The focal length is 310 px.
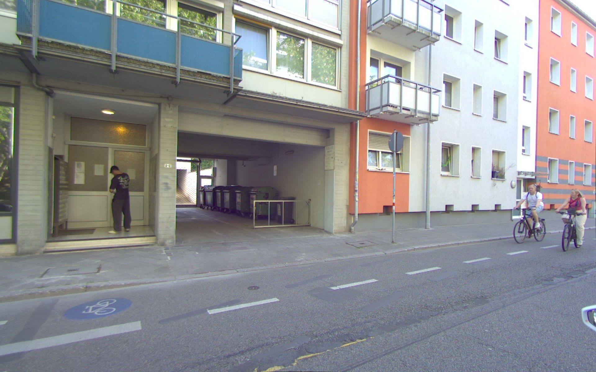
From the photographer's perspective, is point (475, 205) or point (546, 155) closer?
point (475, 205)

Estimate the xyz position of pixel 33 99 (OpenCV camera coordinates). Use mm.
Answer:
(-5412, -1746, 6207)

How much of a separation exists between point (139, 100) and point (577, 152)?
25.0m

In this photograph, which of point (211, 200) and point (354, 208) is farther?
point (211, 200)

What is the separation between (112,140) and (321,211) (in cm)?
693

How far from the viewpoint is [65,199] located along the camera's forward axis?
8479mm

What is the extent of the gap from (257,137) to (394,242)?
500 centimetres

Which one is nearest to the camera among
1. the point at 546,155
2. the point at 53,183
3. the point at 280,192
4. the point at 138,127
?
the point at 53,183

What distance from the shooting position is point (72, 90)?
6.72 m

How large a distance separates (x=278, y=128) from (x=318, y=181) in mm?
2538

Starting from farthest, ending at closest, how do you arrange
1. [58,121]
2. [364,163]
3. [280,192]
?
[280,192], [364,163], [58,121]

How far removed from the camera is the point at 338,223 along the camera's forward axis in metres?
10.2

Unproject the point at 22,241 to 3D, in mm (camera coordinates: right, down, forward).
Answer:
(-5600, 1024, 6160)

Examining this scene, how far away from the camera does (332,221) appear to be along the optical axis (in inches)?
397

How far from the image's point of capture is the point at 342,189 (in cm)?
1028

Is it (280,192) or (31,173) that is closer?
(31,173)

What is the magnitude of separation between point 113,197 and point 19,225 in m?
1.96

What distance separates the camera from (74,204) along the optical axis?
8.61 meters

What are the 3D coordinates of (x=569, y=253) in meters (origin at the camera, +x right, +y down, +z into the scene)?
(6.85, 1.60, 7.79)

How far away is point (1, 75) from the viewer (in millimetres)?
5993

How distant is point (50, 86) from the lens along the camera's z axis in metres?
6.36

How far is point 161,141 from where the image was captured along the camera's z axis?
741cm

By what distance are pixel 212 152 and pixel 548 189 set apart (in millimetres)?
18823
